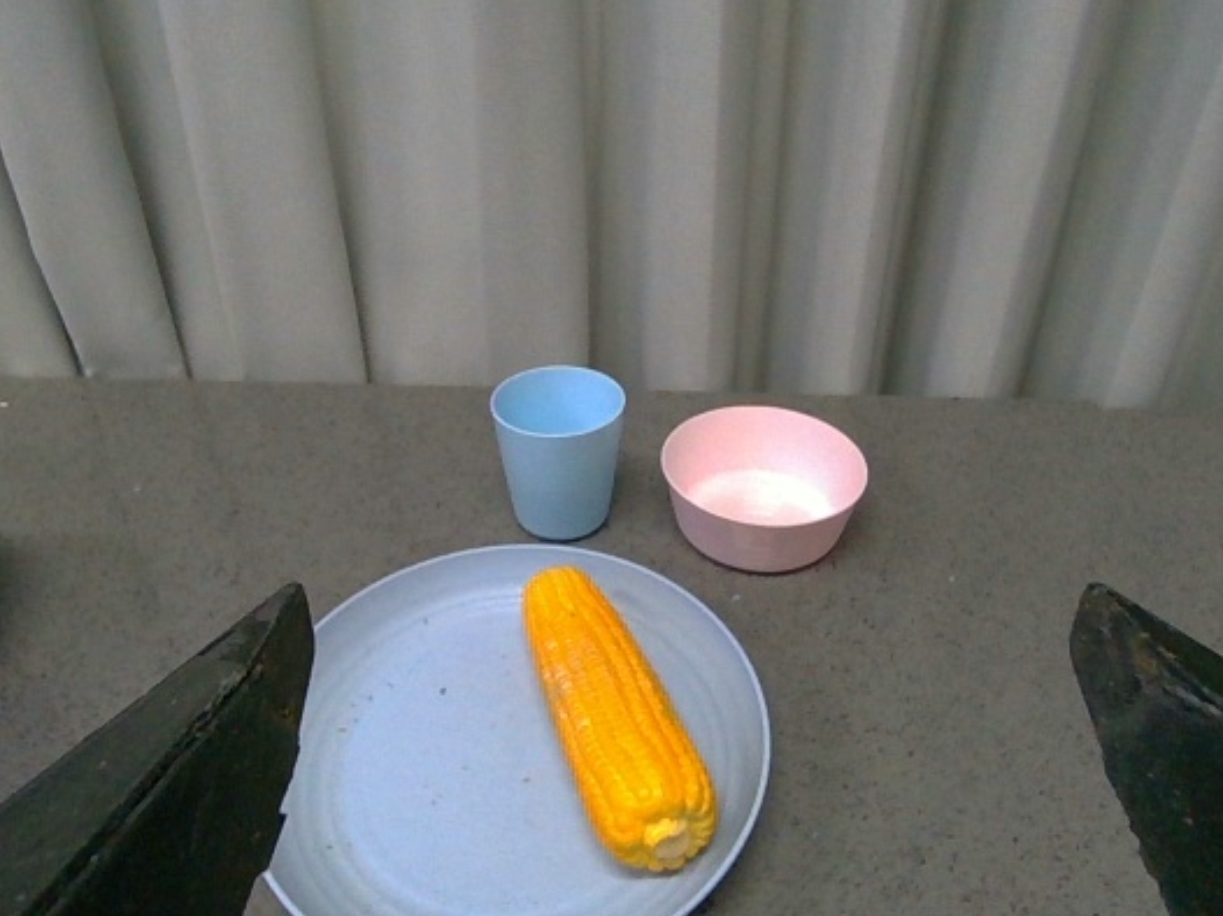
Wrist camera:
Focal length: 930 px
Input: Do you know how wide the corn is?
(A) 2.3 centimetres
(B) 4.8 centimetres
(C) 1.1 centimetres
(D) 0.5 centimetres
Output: B
